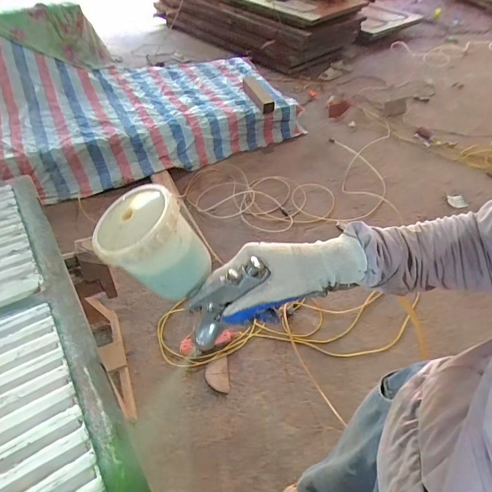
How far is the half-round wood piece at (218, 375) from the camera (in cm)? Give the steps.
Opposite edges: (222, 357), (225, 394)
True size ~ 14.5 cm
Apparent size = sqrt((225 - 222)**2 + (394 - 357)**2) = 37 px
Focal length ~ 360 px
Distance from the camera = focal length * true size / apparent size = 360 * 14.5 / 37 = 141.1 cm
